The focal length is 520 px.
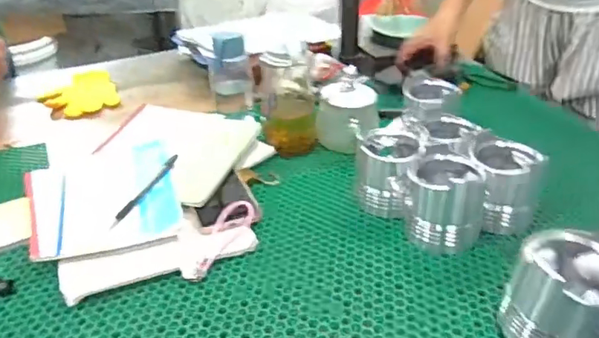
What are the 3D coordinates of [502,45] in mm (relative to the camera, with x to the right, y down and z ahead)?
(406, -247, 1037)

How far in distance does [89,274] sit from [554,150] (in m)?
0.775

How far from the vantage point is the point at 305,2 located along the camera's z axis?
8.357 ft

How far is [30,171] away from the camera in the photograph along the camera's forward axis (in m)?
0.709

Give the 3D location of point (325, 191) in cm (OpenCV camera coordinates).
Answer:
(3.5, 3.0, 68.0)

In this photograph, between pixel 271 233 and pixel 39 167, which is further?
pixel 39 167

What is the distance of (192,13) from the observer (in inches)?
94.92

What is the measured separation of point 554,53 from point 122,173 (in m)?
0.802

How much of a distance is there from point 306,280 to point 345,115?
29.6 cm

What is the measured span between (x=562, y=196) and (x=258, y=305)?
648 millimetres

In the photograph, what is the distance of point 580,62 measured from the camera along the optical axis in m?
0.943

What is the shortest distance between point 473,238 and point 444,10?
49.6 centimetres

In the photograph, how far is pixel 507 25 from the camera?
3.348 feet

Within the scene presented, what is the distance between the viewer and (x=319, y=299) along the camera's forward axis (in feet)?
1.717

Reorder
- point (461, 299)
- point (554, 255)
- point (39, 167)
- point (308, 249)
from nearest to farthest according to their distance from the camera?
1. point (554, 255)
2. point (461, 299)
3. point (308, 249)
4. point (39, 167)

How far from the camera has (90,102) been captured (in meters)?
0.956

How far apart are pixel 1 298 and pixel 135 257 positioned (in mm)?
138

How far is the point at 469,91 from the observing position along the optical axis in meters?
0.966

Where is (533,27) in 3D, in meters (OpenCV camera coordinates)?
(0.445, -0.267, 0.982)

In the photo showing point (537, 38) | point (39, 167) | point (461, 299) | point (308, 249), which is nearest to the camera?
point (461, 299)

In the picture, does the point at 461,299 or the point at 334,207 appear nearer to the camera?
the point at 461,299

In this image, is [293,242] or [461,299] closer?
[461,299]

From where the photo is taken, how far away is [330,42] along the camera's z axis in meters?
1.045
